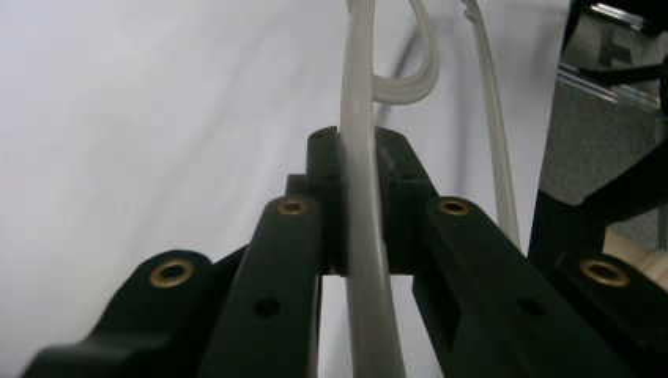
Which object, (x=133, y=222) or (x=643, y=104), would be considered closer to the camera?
(x=133, y=222)

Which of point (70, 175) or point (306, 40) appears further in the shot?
point (306, 40)

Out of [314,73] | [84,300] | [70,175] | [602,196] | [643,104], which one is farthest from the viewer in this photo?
[643,104]

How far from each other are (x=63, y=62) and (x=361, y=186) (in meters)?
0.302

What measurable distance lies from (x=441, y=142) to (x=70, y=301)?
0.292 m

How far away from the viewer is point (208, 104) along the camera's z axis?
10.82 inches

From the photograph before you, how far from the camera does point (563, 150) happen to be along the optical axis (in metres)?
1.104

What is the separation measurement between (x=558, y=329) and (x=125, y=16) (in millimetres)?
367

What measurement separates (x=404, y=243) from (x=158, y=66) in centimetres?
27.6

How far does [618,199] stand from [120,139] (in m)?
0.556

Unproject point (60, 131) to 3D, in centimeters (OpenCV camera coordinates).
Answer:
(-20.0, -4.2, 24.8)

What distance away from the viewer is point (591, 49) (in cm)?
126.2

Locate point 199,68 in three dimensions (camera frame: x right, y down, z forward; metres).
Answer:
(-0.112, -0.101, 0.286)

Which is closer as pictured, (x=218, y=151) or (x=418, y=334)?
(x=418, y=334)

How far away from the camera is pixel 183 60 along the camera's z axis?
286mm

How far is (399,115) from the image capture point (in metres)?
0.299

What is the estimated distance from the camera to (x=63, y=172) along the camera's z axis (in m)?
0.238

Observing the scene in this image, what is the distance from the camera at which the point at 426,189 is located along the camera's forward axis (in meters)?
0.086

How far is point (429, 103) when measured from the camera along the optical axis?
0.308 m

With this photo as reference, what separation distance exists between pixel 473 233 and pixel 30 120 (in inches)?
12.31

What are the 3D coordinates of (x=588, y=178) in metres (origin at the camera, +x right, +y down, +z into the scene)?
(0.816, -0.031, 1.078)

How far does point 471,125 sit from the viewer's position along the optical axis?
303 mm

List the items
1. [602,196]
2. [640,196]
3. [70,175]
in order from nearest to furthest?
1. [70,175]
2. [640,196]
3. [602,196]
